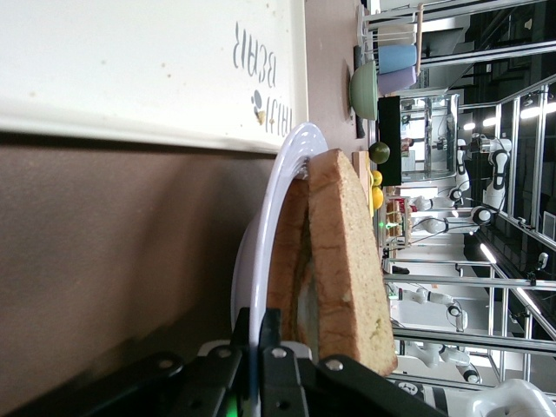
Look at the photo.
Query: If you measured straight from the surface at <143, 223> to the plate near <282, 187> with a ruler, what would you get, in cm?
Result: 7.0 cm
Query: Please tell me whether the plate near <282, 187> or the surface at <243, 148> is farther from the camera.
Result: The surface at <243, 148>
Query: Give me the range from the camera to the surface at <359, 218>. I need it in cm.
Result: 21.4 cm
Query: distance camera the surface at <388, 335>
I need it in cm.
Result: 22.0 cm
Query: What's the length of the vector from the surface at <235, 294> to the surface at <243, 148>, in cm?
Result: 8.8 cm
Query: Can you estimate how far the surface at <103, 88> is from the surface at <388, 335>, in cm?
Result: 20.9 cm
